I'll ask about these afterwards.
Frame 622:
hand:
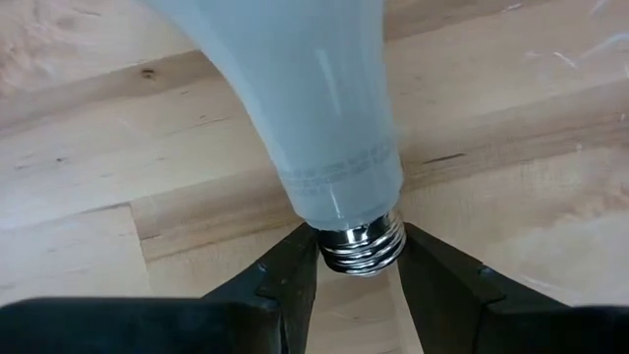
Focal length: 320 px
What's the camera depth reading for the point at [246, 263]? Approximately 10.6 cm.
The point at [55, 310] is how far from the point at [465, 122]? Approximately 10.7 cm.
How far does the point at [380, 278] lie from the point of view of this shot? Approximately 10.6 cm.
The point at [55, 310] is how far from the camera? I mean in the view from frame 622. Approximately 3.4 cm.
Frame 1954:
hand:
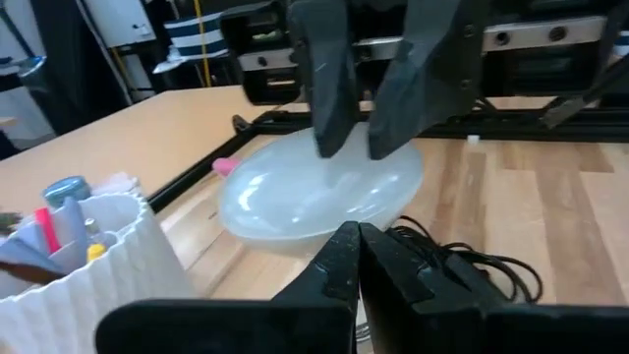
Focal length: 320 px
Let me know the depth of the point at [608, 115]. Approximately 42.6 cm.
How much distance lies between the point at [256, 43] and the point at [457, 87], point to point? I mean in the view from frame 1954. Approximately 10.9 cm.
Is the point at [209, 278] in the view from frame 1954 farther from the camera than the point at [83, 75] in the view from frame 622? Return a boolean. True
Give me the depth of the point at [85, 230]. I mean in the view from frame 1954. Approximately 24.3 cm.
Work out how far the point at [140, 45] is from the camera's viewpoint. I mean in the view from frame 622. Approximately 10.2 cm.
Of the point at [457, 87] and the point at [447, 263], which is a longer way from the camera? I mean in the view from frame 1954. The point at [447, 263].
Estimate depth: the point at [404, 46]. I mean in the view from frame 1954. Approximately 12.3 cm.
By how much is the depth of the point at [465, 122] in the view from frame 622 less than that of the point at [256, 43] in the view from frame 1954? 7.6 cm.
